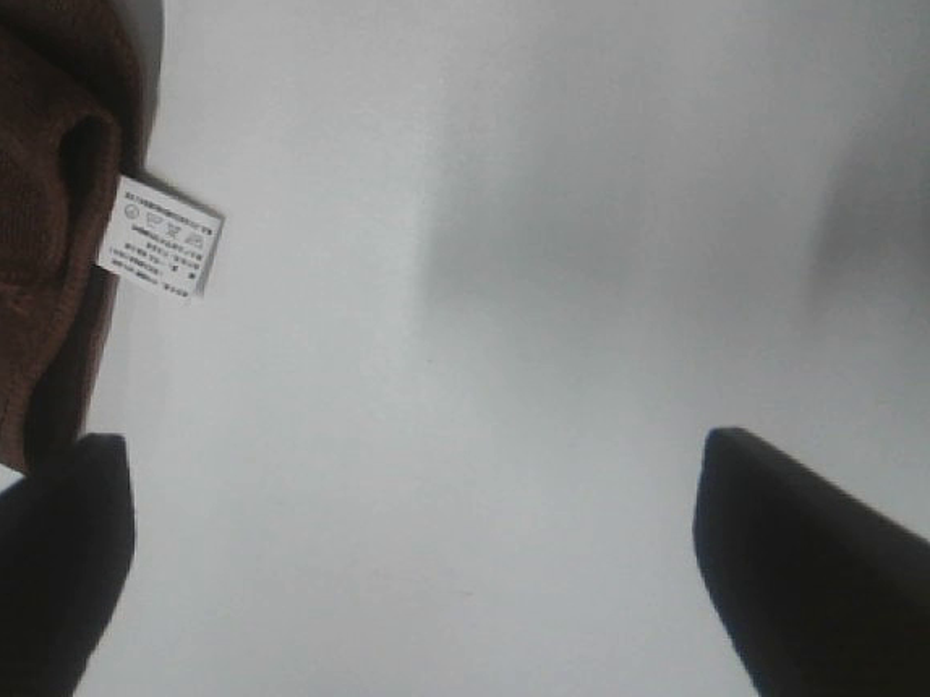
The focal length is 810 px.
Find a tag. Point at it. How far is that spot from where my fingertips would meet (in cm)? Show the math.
Where the fingertips would meet: at (413, 490), depth ≈ 12.0 cm
Tag: at (157, 243), depth ≈ 21.3 cm
Ahead = object depth − fingertip depth = 21.3 − 12.0 = 9.3 cm
Right of the fingertips ≈ -6.7 cm
Down from the fingertips ≈ -4.1 cm
Total distance = √(ahead² + right² + down²) = √(9.3² + (-6.7)² + (-4.1)²) = 12.2 cm
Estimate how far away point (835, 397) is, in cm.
17.6
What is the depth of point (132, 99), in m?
0.203
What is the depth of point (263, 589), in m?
0.240
